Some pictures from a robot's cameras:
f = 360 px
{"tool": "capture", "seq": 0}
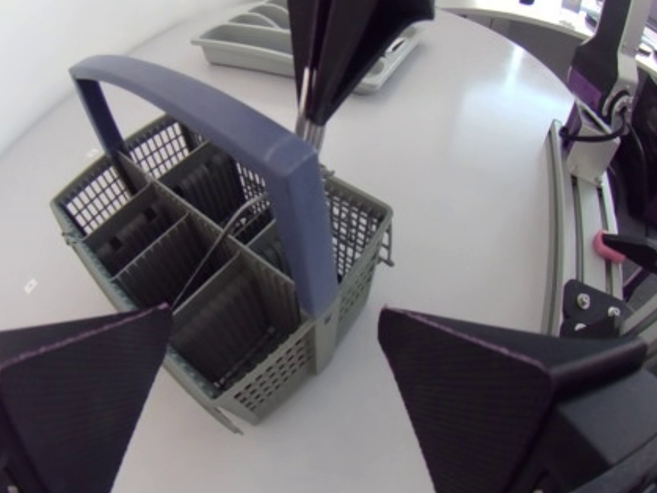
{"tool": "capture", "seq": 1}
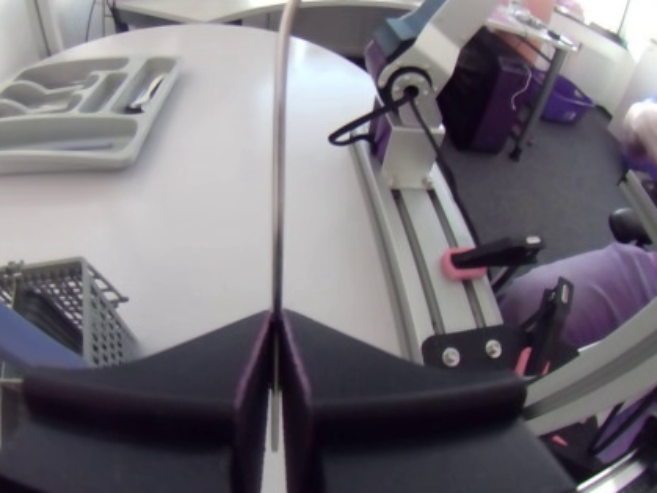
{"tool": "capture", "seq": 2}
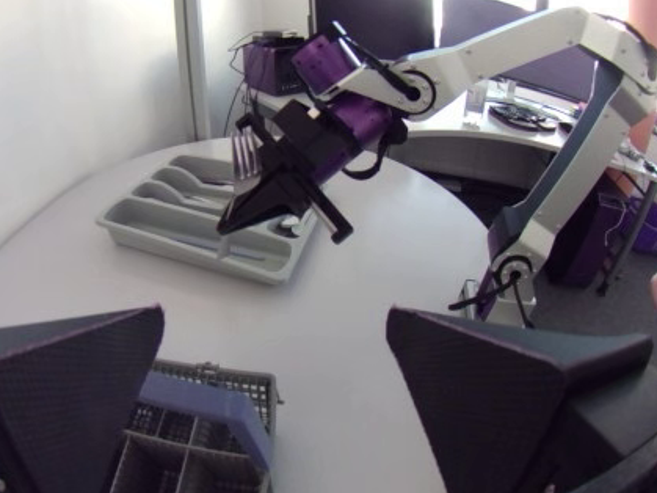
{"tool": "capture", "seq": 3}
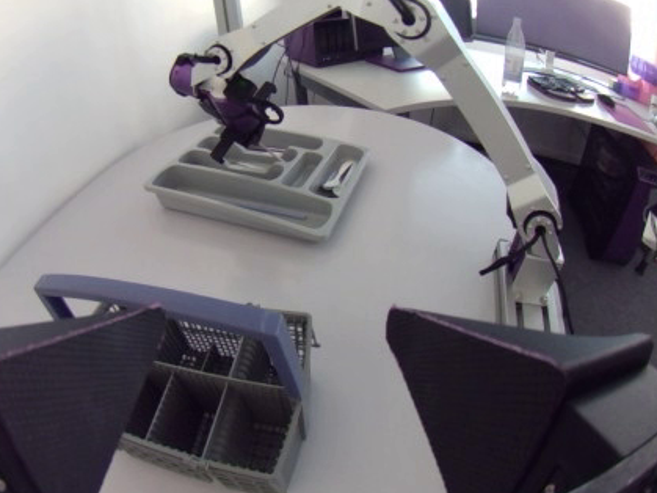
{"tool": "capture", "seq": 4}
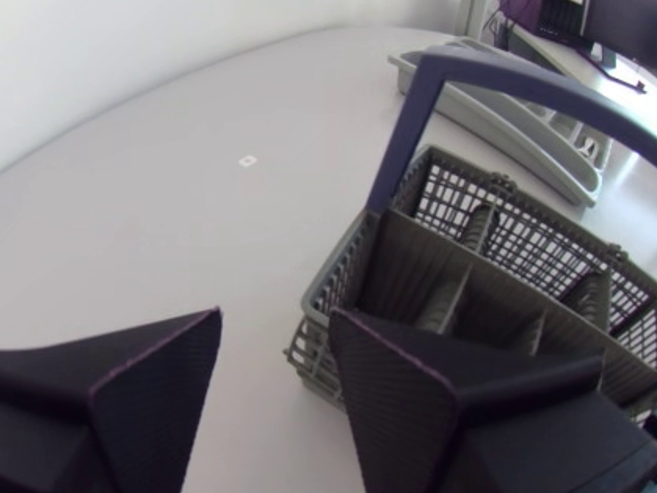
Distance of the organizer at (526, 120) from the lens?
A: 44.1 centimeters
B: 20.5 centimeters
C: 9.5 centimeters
A

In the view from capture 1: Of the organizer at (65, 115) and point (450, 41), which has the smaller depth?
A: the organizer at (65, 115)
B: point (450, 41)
B

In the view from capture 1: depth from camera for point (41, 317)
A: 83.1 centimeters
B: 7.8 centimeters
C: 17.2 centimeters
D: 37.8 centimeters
C

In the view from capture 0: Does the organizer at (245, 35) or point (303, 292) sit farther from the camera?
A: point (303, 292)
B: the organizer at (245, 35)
B

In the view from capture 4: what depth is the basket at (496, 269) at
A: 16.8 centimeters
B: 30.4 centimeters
A

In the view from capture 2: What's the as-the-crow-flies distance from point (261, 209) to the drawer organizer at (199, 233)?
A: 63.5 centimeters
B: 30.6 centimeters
B

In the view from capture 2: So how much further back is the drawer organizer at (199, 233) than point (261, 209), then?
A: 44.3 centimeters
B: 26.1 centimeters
B

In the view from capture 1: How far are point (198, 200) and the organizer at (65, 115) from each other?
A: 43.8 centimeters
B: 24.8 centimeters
B

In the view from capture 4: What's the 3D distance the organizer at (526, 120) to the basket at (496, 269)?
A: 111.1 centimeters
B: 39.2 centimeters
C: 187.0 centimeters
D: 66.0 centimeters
B

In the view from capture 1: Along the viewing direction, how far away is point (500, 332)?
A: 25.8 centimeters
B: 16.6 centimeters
A

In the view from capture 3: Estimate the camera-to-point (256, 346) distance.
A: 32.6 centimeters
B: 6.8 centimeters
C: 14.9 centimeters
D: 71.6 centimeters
A

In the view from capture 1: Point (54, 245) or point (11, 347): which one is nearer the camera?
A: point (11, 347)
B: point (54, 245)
A

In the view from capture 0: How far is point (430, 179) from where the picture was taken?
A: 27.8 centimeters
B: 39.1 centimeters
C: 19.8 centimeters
B

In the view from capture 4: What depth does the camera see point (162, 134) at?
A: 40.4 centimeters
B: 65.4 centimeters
A

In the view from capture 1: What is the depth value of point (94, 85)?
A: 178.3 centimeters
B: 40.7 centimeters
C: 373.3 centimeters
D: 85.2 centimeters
B

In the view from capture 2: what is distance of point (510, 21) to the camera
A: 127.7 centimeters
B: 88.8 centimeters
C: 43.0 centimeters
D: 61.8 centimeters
A

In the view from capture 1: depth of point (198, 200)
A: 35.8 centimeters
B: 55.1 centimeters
A

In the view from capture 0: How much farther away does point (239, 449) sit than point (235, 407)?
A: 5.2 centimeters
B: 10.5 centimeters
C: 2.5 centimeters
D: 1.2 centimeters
A

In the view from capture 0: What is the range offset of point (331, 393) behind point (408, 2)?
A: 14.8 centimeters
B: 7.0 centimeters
A

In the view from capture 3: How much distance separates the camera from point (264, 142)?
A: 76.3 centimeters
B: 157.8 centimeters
A

